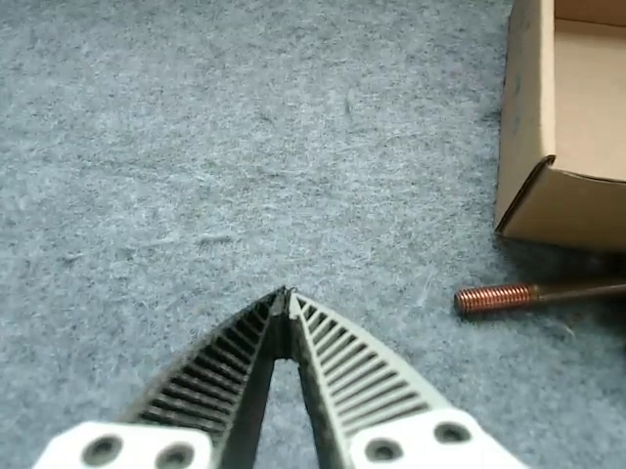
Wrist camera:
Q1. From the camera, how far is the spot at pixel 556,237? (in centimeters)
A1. From the viewpoint of this photo, the spot at pixel 556,237 is 17.9 cm away.

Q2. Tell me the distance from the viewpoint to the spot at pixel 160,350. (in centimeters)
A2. The range from the camera to the spot at pixel 160,350 is 17.7 cm.

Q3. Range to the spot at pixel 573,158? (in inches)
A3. The distance from the camera to the spot at pixel 573,158 is 8.1 in.

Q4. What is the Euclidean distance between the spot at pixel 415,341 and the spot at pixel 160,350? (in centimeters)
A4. From the spot at pixel 415,341 to the spot at pixel 160,350 it is 10.1 cm.

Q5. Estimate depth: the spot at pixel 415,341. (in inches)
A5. The camera sees the spot at pixel 415,341 at a depth of 6.8 in.

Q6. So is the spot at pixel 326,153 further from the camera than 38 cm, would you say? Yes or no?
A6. No

